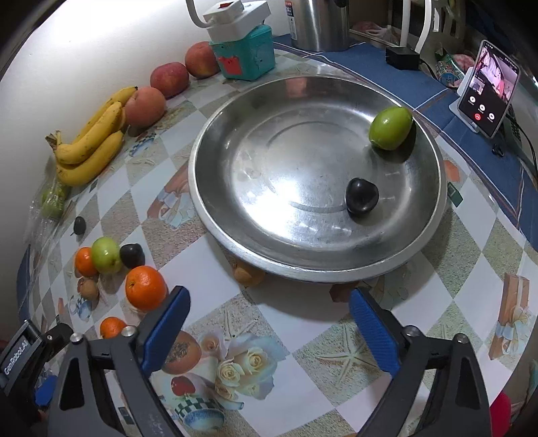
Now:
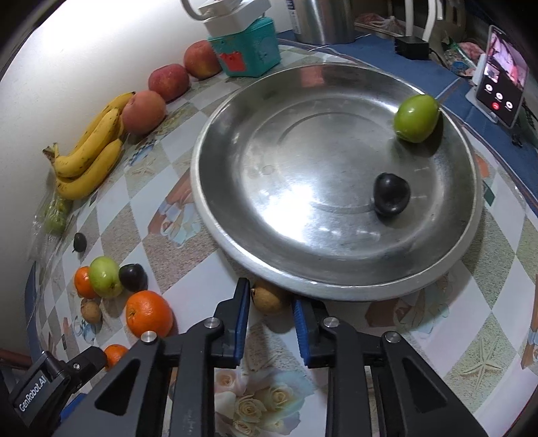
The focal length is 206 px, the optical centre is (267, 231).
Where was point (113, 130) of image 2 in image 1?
[115, 122]
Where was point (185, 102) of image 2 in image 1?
[184, 99]
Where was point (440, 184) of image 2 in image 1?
[409, 187]
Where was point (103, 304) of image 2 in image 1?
[100, 282]
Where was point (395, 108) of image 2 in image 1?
[371, 118]
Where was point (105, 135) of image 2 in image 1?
[108, 126]
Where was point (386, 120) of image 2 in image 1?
[363, 129]
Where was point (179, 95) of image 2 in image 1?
[179, 93]
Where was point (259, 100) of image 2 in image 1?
[252, 105]
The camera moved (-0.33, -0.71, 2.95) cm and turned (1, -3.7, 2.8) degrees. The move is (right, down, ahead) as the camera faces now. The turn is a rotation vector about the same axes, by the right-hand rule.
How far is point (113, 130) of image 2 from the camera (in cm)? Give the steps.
Match in image 1: (115, 122)
Lens distortion: too large to triangulate
Depth ≈ 22.1 cm
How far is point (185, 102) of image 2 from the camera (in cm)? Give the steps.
Match in image 1: (184, 99)
Lens distortion: too large to triangulate
Depth ≈ 25.3 cm
